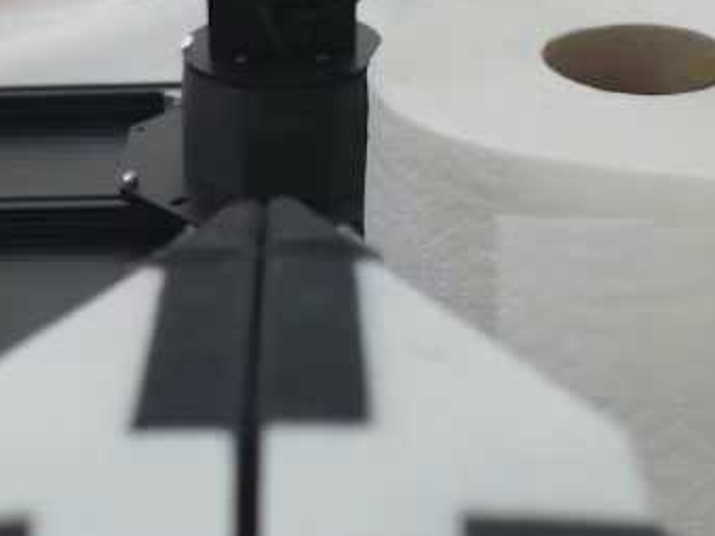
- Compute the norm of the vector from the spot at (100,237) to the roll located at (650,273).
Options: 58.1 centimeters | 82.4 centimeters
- 58.1 centimeters
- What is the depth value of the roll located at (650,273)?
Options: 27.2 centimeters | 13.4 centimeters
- 27.2 centimeters
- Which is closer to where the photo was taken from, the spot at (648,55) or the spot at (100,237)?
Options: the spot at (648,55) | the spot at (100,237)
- the spot at (648,55)
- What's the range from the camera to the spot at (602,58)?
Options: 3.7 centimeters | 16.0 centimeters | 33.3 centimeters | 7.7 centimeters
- 33.3 centimeters
